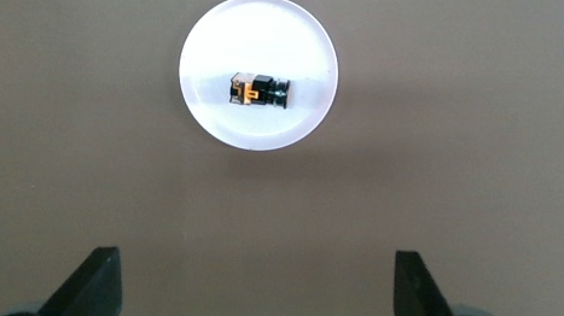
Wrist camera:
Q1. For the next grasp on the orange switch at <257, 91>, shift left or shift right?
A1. Left!

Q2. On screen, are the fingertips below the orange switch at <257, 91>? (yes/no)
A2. Yes.

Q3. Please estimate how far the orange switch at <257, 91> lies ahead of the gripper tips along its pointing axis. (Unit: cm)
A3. It's 37.2 centimeters.

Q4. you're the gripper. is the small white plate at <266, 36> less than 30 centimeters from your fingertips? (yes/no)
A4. no

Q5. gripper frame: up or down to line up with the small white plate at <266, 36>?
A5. It's up in the gripper's frame.

